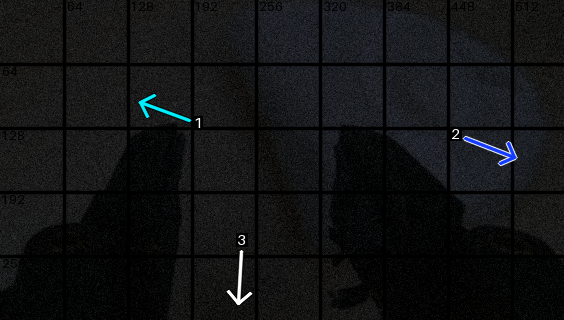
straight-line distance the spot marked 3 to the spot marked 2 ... 9.6 centimetres.
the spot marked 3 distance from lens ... 13.5 centimetres.
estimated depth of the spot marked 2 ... 15.9 centimetres.
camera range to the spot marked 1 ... 16.3 centimetres.
